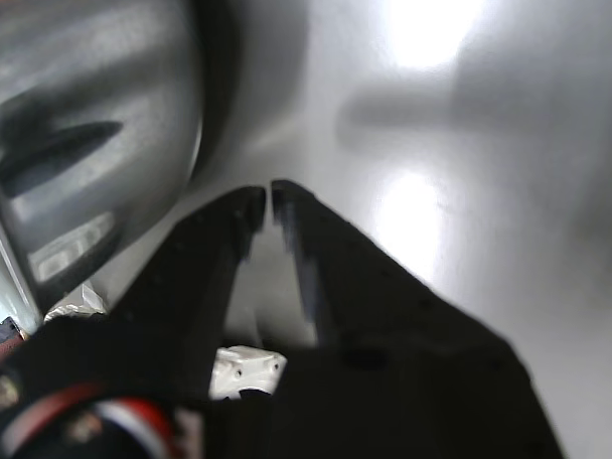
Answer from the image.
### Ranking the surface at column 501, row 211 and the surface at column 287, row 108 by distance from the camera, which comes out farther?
The surface at column 287, row 108

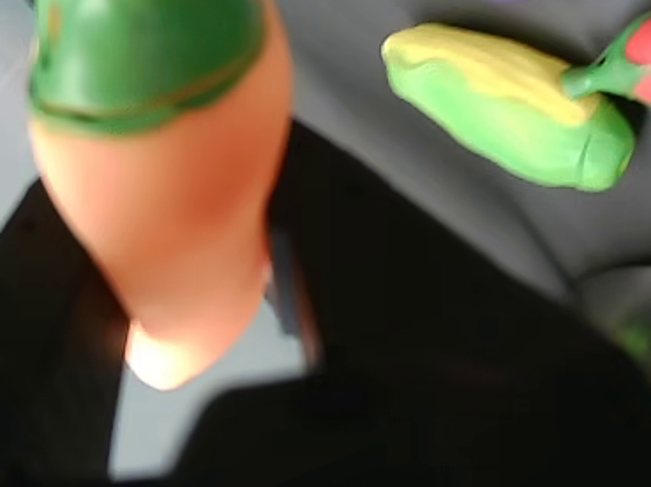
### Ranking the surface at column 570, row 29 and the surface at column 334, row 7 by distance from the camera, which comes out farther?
The surface at column 334, row 7

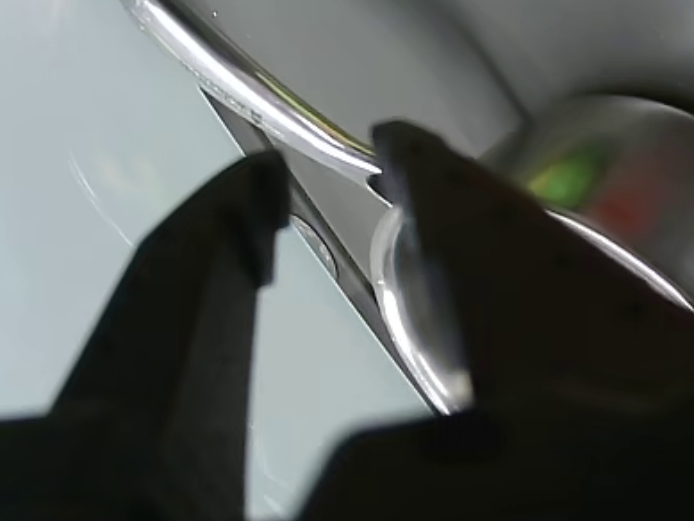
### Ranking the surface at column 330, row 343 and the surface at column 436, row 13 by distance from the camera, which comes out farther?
The surface at column 330, row 343

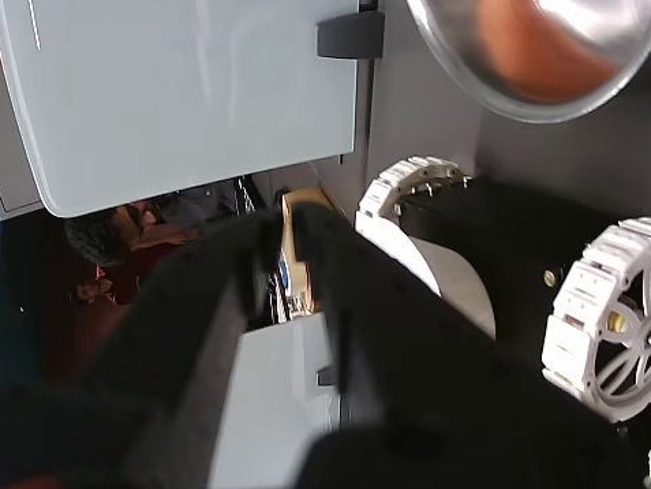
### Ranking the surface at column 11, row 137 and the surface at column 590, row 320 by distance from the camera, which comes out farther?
The surface at column 11, row 137

